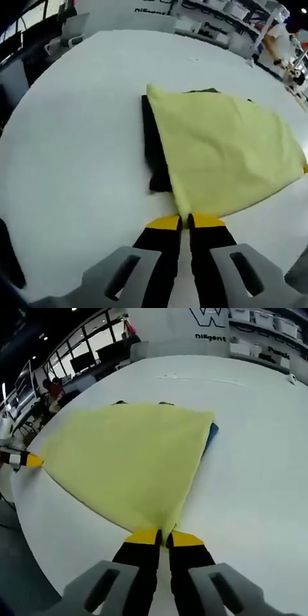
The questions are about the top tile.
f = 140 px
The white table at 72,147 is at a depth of 14.6 cm.
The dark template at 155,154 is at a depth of 15.4 cm.
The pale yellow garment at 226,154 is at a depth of 15.5 cm.
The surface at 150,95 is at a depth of 19.5 cm.
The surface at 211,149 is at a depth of 15.6 cm.
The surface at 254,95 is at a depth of 30.8 cm.
